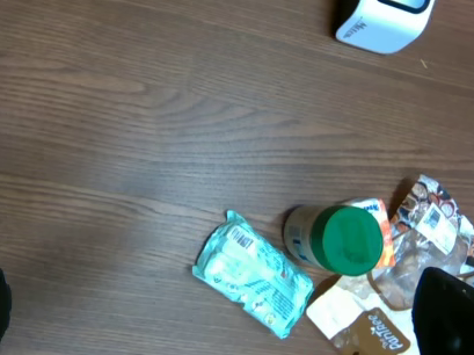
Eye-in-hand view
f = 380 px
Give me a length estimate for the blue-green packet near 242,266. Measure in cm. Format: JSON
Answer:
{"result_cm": 12.2}
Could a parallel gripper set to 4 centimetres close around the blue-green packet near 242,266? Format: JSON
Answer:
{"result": false}
